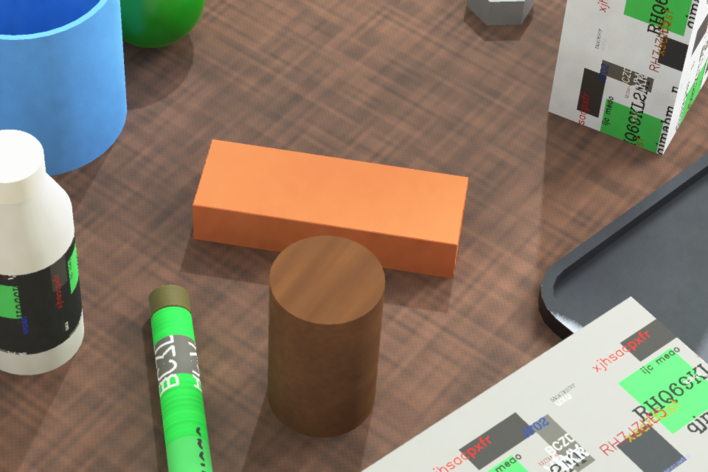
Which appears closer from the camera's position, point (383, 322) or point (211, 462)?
point (211, 462)

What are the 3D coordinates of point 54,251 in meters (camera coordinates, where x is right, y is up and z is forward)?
(-0.126, -0.007, 0.802)

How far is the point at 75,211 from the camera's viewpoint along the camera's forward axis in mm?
919

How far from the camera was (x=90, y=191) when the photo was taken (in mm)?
928

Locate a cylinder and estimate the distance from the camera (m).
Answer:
(324,335), 0.783 m

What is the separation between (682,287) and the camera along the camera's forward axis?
90.0 cm

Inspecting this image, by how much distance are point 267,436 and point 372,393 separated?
0.05 metres

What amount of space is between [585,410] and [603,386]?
15 mm

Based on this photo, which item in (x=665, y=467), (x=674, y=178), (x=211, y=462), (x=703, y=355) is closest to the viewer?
(x=665, y=467)

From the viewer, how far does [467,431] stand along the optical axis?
0.76 meters

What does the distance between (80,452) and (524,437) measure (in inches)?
7.82

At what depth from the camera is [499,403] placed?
30.37 inches

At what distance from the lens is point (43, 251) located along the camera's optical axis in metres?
0.80

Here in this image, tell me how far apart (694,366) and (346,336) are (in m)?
0.14

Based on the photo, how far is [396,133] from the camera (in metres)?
0.96

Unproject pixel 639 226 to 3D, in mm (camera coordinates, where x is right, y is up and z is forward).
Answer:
(138, 4, 924)

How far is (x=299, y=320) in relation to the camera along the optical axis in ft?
2.56

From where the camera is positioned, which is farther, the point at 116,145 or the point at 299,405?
the point at 116,145
